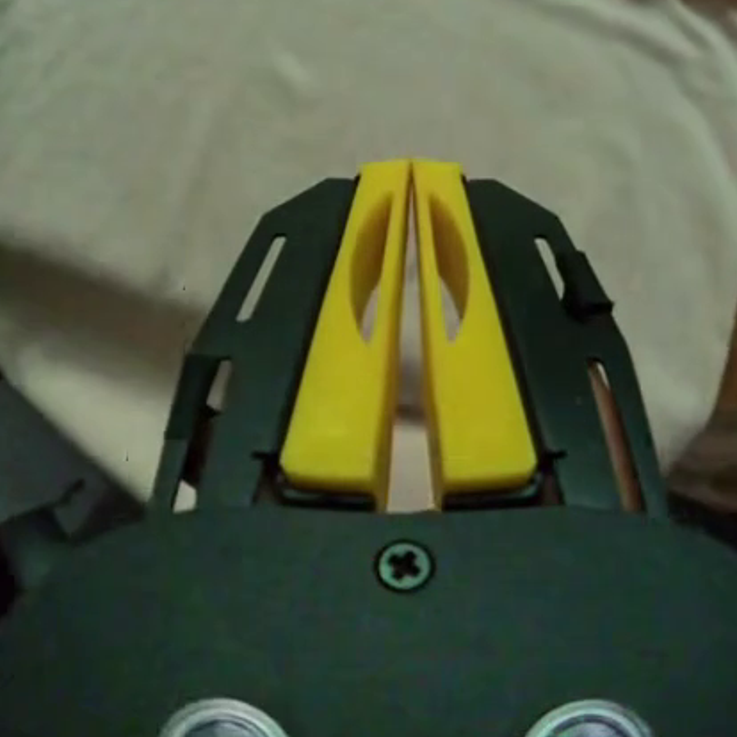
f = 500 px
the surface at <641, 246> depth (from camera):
208 mm
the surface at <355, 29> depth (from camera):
193 mm
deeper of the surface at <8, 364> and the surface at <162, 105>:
The surface at <8, 364>
